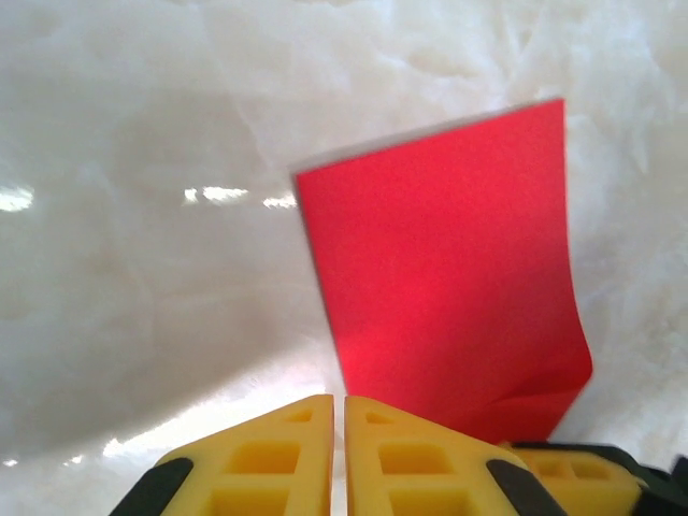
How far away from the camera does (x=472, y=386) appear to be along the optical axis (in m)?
0.144

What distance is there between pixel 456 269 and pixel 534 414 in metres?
0.078

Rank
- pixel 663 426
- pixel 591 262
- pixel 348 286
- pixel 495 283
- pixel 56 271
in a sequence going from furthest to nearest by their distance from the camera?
pixel 663 426 → pixel 591 262 → pixel 495 283 → pixel 348 286 → pixel 56 271

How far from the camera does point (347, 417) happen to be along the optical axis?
80mm

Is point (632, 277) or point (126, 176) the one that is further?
point (632, 277)

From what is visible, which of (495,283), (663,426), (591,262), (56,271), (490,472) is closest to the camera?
(490,472)

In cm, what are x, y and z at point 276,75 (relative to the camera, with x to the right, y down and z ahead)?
(-1.4, -4.2, 9.4)

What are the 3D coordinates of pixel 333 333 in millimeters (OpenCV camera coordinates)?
(-1, 20, 115)

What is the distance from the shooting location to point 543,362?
6.26 inches

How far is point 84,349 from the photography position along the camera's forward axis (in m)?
0.089

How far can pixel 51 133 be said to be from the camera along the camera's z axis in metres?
0.078

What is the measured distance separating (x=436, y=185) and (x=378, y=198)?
0.77 inches

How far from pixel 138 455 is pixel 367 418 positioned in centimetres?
5.8

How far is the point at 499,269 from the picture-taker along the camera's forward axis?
0.455 ft

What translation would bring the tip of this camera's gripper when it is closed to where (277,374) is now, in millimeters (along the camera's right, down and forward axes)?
(-16, -5, 17)

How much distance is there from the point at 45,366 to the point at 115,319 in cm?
1.6

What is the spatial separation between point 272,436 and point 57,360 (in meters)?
0.050

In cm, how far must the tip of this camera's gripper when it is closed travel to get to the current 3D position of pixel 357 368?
2.8

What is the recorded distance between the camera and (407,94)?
11.0 centimetres

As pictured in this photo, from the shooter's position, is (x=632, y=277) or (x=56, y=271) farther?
(x=632, y=277)

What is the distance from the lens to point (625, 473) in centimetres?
12.3

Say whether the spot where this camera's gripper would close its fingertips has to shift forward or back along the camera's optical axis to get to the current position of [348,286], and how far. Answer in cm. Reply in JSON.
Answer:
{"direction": "forward", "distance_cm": 2.1}

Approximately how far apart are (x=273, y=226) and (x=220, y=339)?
0.030m

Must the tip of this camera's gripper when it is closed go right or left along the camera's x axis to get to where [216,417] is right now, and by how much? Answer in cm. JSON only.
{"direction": "left", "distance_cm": 3.1}

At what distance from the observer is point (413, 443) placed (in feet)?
0.233

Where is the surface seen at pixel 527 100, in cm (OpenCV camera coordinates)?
(5.9, -5.0, 12.9)

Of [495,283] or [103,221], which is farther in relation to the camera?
[495,283]
